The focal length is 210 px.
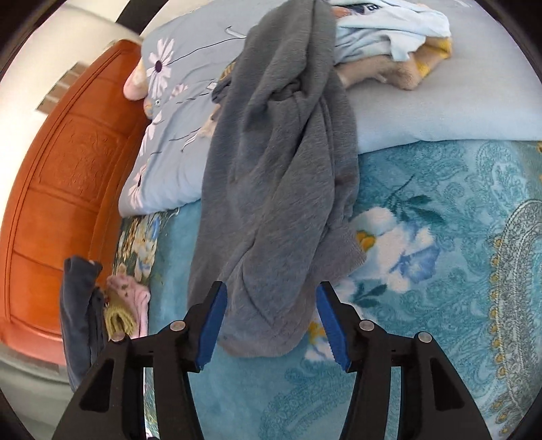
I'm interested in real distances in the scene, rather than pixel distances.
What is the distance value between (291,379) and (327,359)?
48 mm

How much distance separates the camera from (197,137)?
1.136 ft

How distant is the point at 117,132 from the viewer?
0.69 m

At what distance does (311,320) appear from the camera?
0.19 metres

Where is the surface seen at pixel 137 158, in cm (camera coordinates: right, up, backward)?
(-47.1, 26.3, -59.5)

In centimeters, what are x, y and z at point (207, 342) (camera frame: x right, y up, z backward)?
(-2.6, -4.5, -7.4)

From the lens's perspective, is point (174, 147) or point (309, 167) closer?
point (309, 167)

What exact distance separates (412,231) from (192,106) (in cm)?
52.0

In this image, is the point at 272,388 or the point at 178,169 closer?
the point at 272,388

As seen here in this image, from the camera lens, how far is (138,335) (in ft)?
1.17

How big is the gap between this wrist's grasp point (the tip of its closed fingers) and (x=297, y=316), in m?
0.06

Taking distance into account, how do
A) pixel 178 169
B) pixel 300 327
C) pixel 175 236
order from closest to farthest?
pixel 300 327, pixel 178 169, pixel 175 236

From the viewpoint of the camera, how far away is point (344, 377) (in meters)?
0.15

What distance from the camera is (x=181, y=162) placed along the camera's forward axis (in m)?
0.34

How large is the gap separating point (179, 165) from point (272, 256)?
11.71 inches

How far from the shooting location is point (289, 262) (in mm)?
147

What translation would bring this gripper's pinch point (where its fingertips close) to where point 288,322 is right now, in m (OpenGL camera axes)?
(0.015, -0.041, -0.038)

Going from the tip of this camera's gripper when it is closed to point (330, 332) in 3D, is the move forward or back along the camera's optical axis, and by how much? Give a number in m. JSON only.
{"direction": "back", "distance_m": 0.045}

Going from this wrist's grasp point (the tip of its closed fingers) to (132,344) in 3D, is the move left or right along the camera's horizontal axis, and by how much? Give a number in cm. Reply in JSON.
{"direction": "left", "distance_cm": 5.8}

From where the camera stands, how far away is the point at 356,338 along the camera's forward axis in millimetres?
69

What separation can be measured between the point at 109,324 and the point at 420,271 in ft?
1.69

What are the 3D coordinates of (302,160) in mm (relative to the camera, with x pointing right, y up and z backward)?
(24, 52, -143)

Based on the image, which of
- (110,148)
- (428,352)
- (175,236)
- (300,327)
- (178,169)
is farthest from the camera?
(110,148)

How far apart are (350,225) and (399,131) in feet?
0.35

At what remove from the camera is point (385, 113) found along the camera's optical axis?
15.1 centimetres

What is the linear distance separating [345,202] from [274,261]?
8.2 centimetres

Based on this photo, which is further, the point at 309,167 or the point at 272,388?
the point at 272,388
